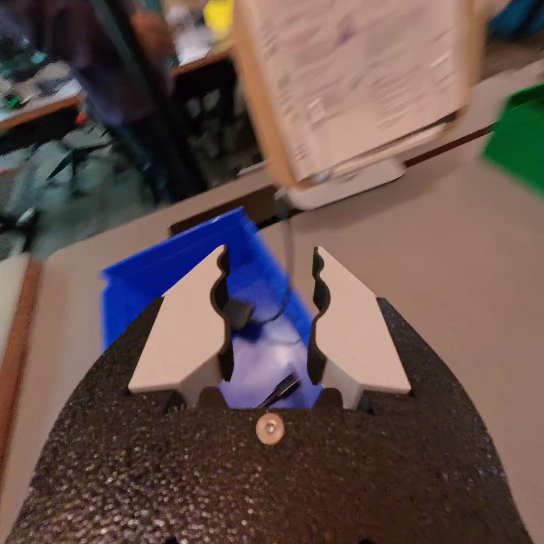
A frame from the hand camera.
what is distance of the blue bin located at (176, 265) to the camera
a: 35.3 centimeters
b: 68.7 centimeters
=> a: 35.3 centimeters
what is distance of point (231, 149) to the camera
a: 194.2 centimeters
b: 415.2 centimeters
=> a: 194.2 centimeters
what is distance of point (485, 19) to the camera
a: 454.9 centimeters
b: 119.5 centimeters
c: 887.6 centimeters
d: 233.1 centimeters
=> d: 233.1 centimeters
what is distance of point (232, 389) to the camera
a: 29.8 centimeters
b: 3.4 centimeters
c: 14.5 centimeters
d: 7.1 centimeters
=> a: 29.8 centimeters
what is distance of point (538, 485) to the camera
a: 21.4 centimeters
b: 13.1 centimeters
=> a: 21.4 centimeters
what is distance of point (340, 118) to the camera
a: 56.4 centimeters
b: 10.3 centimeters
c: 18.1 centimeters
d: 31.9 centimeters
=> d: 31.9 centimeters
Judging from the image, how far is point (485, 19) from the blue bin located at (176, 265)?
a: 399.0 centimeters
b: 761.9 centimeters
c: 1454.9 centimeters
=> a: 399.0 centimeters
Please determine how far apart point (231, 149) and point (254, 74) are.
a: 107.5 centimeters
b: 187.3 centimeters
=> b: 187.3 centimeters
